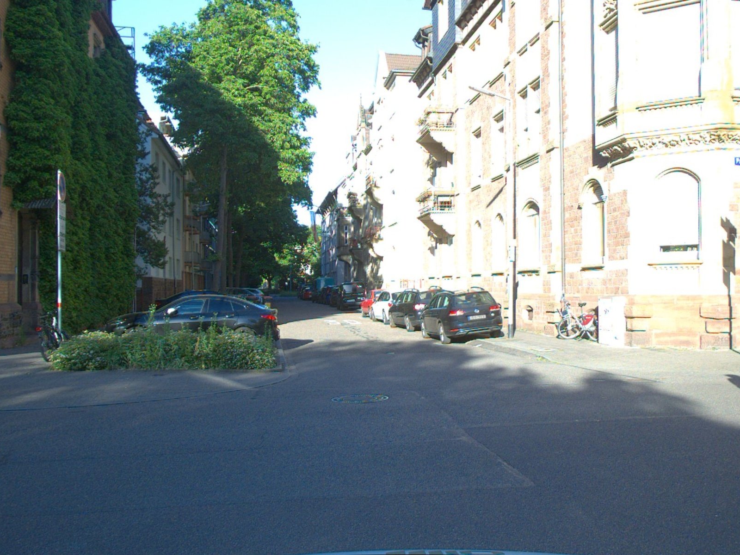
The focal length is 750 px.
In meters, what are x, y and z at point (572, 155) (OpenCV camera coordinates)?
(5.75, -3.30, 20.95)

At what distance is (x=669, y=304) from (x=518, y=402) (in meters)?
9.15

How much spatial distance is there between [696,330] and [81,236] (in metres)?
19.1

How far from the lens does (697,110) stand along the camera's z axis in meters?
16.2

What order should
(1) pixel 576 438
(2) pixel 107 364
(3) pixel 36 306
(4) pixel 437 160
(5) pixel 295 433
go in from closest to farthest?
1. (1) pixel 576 438
2. (5) pixel 295 433
3. (2) pixel 107 364
4. (3) pixel 36 306
5. (4) pixel 437 160

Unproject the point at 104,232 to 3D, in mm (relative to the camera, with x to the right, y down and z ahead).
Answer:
(-9820, -1587, 28163)

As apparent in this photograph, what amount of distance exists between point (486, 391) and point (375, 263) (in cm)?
4938

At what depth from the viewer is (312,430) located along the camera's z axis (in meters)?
7.59

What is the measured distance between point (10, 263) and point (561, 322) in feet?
46.8

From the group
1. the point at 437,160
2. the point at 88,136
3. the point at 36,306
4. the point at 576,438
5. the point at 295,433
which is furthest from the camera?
the point at 437,160

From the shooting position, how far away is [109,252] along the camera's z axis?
30.1 metres

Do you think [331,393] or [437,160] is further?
[437,160]

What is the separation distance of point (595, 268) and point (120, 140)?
20.7 m

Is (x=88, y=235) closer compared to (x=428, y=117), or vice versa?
(x=88, y=235)

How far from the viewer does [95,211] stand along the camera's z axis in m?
27.5

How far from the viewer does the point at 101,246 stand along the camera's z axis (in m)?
27.9

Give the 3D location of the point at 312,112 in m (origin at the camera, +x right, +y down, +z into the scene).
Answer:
(-2.79, -7.72, 36.82)

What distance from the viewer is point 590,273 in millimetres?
19843

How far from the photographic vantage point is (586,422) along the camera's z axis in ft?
25.4

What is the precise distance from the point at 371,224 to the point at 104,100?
3499 cm

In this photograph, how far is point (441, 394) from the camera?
9.93m

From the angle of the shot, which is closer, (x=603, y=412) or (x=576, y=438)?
(x=576, y=438)

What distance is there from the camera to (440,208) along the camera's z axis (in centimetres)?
3318
